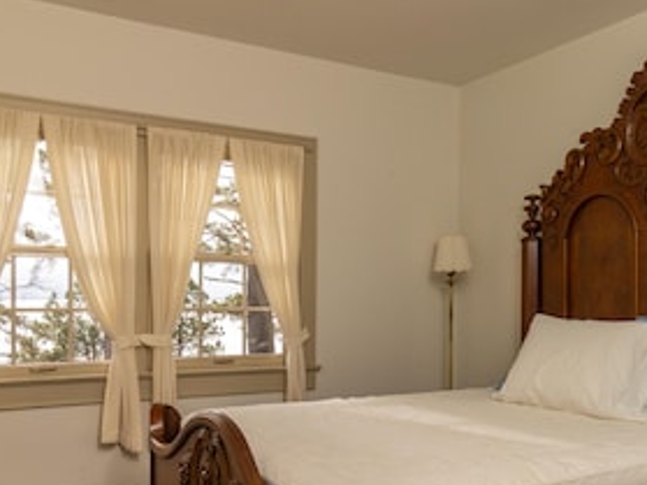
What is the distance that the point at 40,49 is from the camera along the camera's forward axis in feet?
12.0

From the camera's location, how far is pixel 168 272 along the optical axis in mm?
3770

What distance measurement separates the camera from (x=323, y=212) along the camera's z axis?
14.2ft

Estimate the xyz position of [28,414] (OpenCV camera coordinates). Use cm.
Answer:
(-149, 89, 344)

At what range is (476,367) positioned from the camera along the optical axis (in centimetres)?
448

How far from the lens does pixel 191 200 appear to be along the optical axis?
388 cm

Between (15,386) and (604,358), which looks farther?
(15,386)

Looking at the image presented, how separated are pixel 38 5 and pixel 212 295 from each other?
1727 mm

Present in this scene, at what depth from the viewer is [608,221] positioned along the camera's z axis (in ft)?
11.4

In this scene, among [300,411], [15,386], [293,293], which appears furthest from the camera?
[293,293]

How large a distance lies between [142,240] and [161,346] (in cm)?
59

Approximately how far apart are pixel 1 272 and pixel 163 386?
989 mm

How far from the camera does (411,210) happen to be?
15.3ft

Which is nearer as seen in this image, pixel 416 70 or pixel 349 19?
pixel 349 19

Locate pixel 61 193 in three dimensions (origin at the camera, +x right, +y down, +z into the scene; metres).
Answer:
(-1.33, -0.23, 3.58)

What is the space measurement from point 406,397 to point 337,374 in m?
1.16

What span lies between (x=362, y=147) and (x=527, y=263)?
4.40ft

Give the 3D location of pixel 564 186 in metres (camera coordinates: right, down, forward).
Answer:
(1.33, -0.29, 3.71)

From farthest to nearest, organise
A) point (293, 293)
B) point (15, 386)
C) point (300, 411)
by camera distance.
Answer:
1. point (293, 293)
2. point (15, 386)
3. point (300, 411)

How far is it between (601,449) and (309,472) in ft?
3.09

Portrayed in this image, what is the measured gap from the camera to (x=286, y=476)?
1779mm

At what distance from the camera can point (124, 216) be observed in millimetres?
3695

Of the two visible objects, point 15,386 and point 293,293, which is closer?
point 15,386
